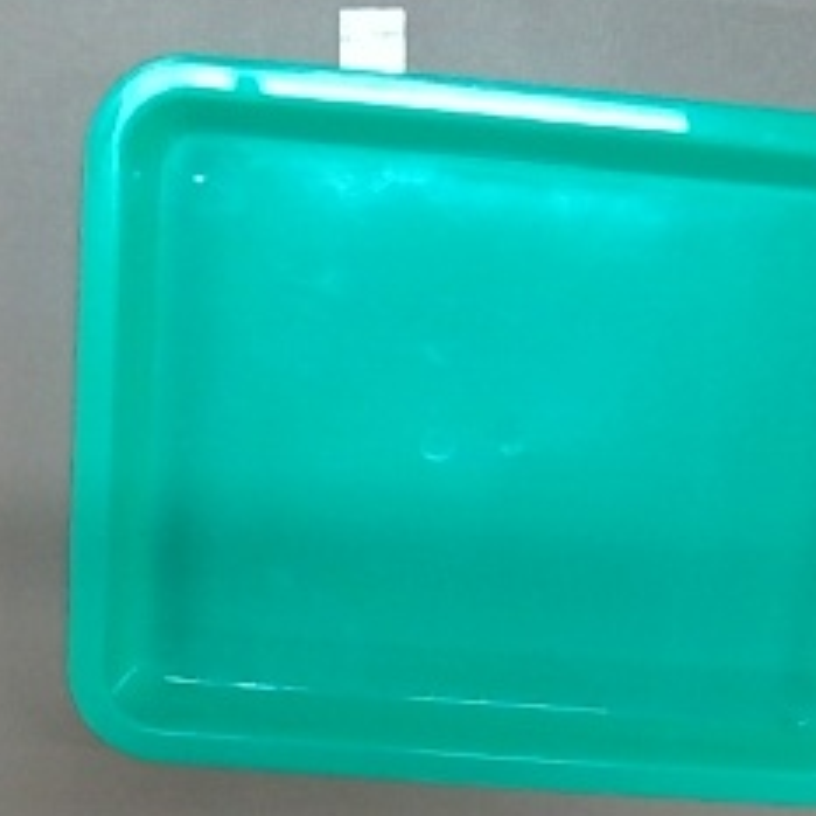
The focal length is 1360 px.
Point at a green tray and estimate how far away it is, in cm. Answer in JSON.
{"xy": [523, 422], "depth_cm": 53.0}
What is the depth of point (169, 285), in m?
0.514
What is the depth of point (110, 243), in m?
0.483
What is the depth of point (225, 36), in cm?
49.5
